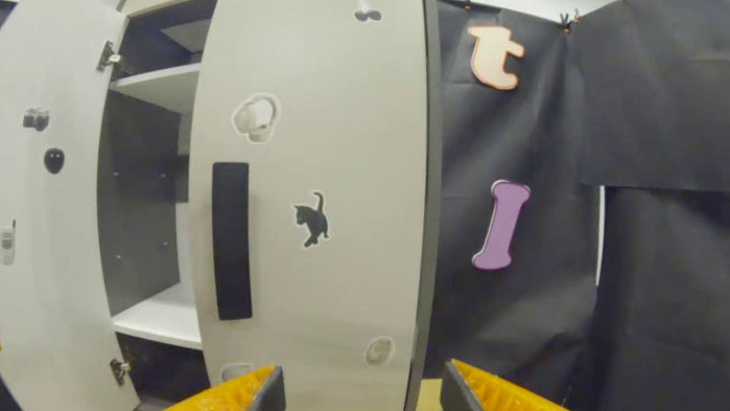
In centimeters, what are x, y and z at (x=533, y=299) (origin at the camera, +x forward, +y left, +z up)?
(93.2, -54.0, -32.5)

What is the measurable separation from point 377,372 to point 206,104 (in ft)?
1.33

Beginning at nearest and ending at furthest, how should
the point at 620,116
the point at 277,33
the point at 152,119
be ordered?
the point at 277,33 → the point at 152,119 → the point at 620,116

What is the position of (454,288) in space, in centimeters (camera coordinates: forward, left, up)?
(93.2, -26.6, -27.0)

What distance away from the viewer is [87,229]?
38.3 centimetres

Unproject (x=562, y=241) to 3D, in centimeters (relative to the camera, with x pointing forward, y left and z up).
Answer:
(92.7, -62.8, -11.1)

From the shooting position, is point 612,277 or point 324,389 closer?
point 324,389

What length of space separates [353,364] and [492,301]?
70.9 cm

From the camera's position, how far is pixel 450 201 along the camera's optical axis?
92.7cm

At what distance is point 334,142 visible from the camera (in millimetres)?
348

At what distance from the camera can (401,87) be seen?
0.37 meters

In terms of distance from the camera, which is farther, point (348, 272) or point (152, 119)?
point (152, 119)

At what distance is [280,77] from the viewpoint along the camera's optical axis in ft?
1.05

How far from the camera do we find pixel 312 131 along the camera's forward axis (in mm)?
340

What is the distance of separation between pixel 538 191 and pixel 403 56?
0.76 meters

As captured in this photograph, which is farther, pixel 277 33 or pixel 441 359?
pixel 441 359

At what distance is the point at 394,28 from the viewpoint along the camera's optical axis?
36.1cm

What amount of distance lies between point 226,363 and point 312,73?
369mm

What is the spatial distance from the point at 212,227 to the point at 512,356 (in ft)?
3.46

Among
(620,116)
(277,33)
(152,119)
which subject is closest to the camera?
(277,33)

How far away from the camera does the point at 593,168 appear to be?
852 millimetres

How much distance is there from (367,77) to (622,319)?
0.93m

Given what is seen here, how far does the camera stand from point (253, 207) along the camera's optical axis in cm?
32.0
